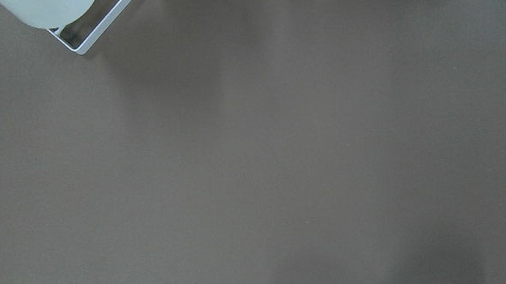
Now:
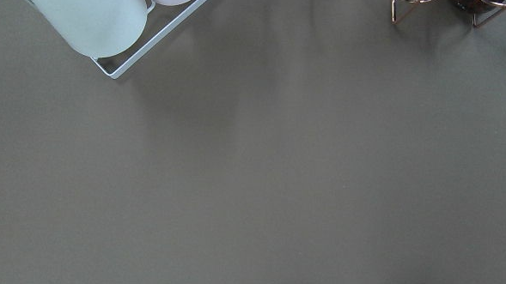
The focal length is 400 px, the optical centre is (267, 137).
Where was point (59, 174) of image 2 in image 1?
[37, 166]
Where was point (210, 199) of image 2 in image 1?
[203, 175]
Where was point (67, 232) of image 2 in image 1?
[54, 227]
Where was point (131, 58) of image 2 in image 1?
[96, 29]
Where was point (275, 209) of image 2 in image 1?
[275, 178]
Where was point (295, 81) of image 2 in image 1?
[283, 35]
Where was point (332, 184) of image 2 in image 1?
[334, 144]
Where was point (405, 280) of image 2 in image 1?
[425, 239]
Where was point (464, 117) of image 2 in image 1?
[474, 53]
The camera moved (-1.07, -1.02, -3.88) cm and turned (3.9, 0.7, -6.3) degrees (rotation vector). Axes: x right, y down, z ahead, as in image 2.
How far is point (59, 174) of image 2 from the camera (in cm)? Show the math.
In image 1: (37, 166)
Lens distortion: small
Without the rotation = (37, 166) rotated by (-3.9, -0.7, 6.3) degrees = (26, 168)
Disparity in x = 26 - 59 = -33 px
Pixels from centre = 26 - 267 = -241 px
Depth = (focal length * move right - pixels from centre * move ahead) / disparity = (400 * (-1.07) - (-241) * (-3.88)) / (-33) = (-428 - 935.08) / (-33) = -1363.08 / (-33) = 41.3 cm
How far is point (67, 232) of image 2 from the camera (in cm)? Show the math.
In image 1: (54, 227)
Lens distortion: small
Without the rotation = (54, 227) rotated by (-3.9, -0.7, 6.3) degrees = (34, 232)
Disparity in x = 34 - 67 = -33 px
Pixels from centre = 34 - 267 = -233 px
Depth = (focal length * move right - pixels from centre * move ahead) / disparity = (400 * (-1.07) - (-233) * (-3.88)) / (-33) = (-428 - 904.04) / (-33) = -1332.04 / (-33) = 40.4 cm
